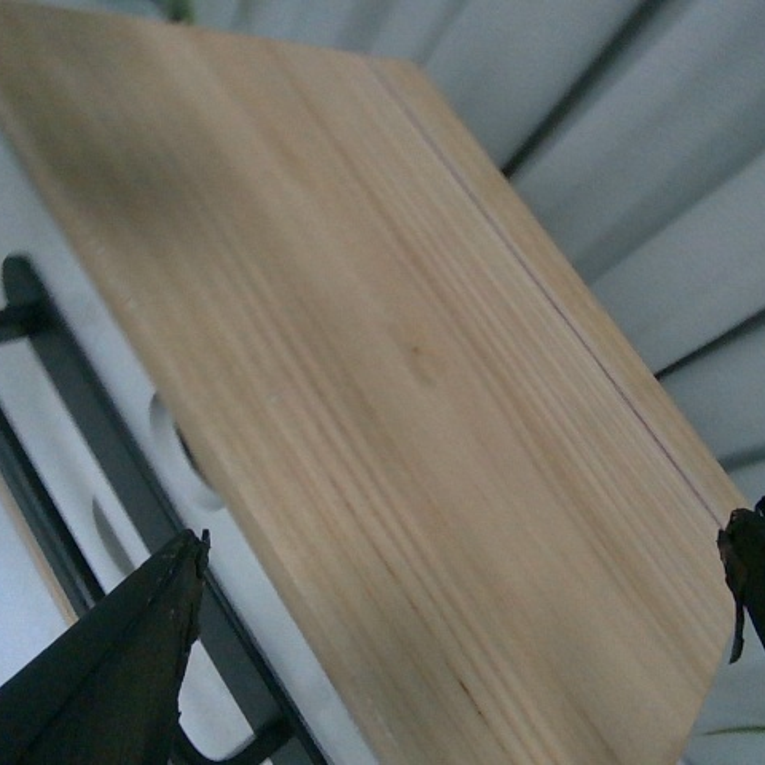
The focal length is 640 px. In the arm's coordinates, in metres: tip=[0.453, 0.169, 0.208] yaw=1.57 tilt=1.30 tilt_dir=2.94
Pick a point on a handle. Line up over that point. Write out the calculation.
Handle: pixel (29, 317)
Spot straight below the gripper: (228, 659)
Gap right in the picture ≈ -0.073 m
Gap up in the picture ≈ 0.105 m
Picture right, in the arm's axes = (cos(yaw), sin(yaw)) = (cos(1.57), sin(1.57)) = (0.001, 1.000)
Picture up, in the arm's axes = (-sin(yaw), cos(yaw)) = (-1.000, 0.001)
Move = gap right × picture right + gap up × picture up = -0.073 × (0.001, 1.000) + 0.105 × (-1.000, 0.001) = (-0.105, -0.073) m
Target = tip + move = (0.453, 0.169) + (-0.105, -0.073) = (0.348, 0.096) m
Length of the move = √((-0.105)² + (-0.073)²) = 0.128 m
Already lined up (within 0.02 m)? 0.128 ≥ 0.02, so no
